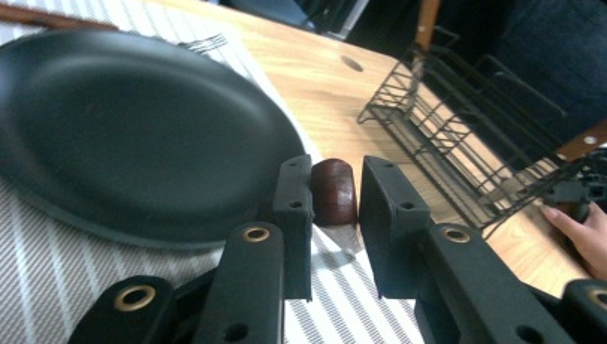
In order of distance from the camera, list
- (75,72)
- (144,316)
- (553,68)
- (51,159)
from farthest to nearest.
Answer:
1. (553,68)
2. (75,72)
3. (51,159)
4. (144,316)

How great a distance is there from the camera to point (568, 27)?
3.963 ft

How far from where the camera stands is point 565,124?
121.9cm

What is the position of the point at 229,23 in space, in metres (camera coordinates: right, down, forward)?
(-0.104, -0.210, 0.459)

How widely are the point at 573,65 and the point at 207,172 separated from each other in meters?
1.50

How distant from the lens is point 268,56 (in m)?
0.45

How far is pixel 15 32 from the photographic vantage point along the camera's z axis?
0.834 ft

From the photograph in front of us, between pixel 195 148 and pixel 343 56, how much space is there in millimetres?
437

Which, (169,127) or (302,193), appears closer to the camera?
(302,193)

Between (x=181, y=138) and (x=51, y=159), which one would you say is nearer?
(x=51, y=159)

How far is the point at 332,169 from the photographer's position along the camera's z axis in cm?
9.5

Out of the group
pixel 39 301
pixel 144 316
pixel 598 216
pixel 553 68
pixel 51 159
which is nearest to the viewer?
pixel 144 316

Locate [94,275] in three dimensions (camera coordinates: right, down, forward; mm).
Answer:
(-106, 53, 164)

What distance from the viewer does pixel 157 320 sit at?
0.166 feet

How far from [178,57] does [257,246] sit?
0.28 metres

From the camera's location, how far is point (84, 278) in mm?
160

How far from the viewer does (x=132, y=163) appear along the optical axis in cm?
21.2

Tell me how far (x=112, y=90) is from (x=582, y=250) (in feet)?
2.04

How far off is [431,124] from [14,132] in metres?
0.54

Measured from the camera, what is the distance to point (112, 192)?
0.624 ft

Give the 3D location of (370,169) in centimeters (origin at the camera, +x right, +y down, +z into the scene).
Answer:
(1.9, -0.1, 9.5)

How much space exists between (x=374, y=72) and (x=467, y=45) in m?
1.10

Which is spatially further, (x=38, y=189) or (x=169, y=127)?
(x=169, y=127)
